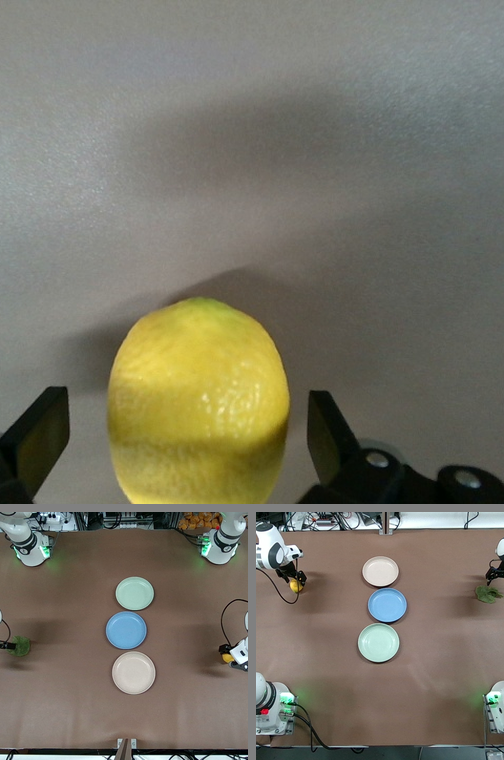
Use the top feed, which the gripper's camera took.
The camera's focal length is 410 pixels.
To point right at the lemon at <198, 401>, I need to shift 1 centimetre to the right and 3 centimetres up.
